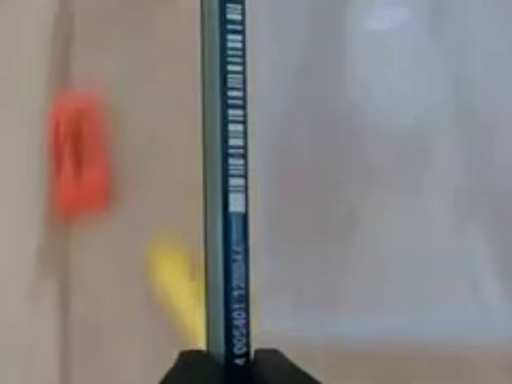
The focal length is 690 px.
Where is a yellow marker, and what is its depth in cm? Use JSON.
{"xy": [171, 263], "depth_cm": 23.9}
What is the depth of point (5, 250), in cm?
26.1
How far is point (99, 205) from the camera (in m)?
0.26
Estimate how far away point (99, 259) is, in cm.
25.2
